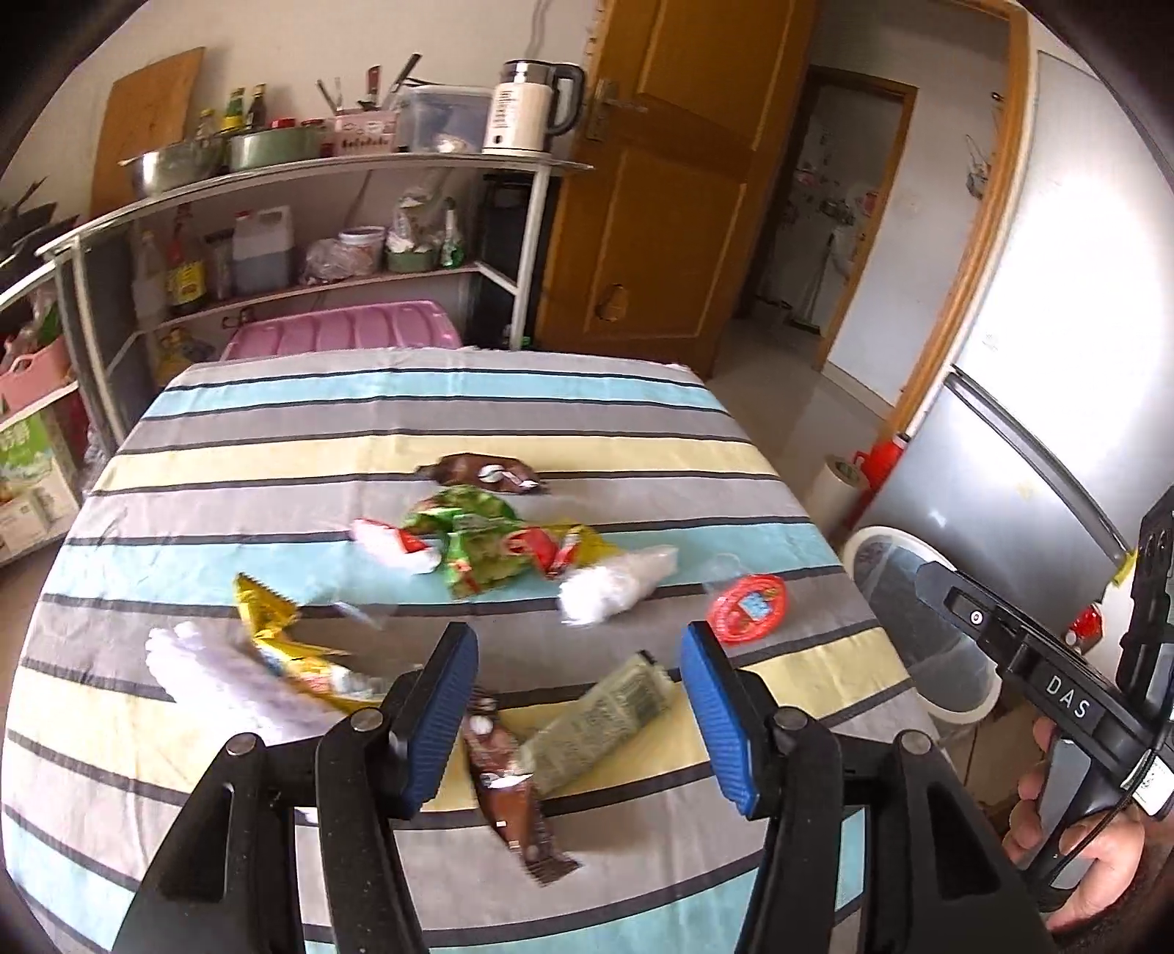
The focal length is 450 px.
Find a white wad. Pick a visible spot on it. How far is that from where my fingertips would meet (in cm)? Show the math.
Where the fingertips would meet: pixel (581, 630), depth ≈ 13.1 cm
White wad: pixel (613, 588), depth ≈ 21.9 cm
Ahead = object depth − fingertip depth = 21.9 − 13.1 = 8.8 cm
Right of the fingertips ≈ 1.6 cm
Down from the fingertips ≈ 0.2 cm
Distance = √(ahead² + right² + down²) = √(8.8² + 1.6² + 0.2²) = 8.9 cm
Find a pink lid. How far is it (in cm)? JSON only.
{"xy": [345, 335], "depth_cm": 82.5}
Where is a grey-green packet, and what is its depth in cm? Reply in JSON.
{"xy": [602, 716], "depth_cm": 17.7}
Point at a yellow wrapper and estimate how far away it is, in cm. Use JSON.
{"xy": [279, 639], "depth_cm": 15.8}
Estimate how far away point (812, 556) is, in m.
0.301
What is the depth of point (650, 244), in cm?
115.5
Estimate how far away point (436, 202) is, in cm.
91.1
